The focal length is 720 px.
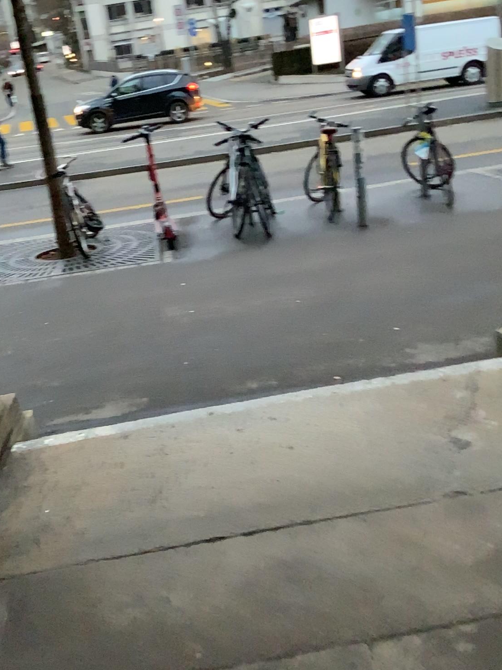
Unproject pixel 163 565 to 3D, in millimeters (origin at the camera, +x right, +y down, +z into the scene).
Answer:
(-267, 706, 2214)

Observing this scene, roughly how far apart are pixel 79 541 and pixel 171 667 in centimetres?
67

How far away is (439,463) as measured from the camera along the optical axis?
8.34 ft

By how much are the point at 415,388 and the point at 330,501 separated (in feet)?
2.88

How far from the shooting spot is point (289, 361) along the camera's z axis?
410 cm

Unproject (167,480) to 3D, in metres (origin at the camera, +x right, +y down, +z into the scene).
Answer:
(-0.31, 0.54, 2.68)

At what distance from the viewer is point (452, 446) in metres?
2.63

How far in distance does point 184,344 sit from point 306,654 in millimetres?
2864

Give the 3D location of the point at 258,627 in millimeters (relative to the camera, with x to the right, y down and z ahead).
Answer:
(21, 770, 1926)

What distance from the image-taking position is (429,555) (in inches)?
83.0

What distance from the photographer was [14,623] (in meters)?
2.05

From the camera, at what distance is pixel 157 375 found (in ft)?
13.5

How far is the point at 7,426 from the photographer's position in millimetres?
3116

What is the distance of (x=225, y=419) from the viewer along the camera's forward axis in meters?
3.07

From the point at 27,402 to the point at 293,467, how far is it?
1898 mm

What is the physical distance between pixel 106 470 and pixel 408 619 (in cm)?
135

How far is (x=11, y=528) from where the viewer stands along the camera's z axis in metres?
2.50

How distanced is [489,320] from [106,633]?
10.1ft
